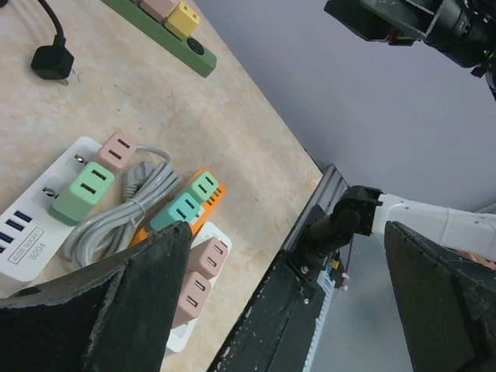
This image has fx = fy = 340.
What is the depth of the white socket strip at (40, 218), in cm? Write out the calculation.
Actual size: about 5.0 cm
Opposite edges: (19, 197), (63, 241)
Size in the image = sqrt((63 - 19)^2 + (241 - 197)^2) = 62 px
Distance = focal length * actual size / size in the image = 340 * 5.0 / 62 = 27.4 cm
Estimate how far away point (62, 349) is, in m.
0.066
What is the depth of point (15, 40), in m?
0.375
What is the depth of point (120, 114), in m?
0.437
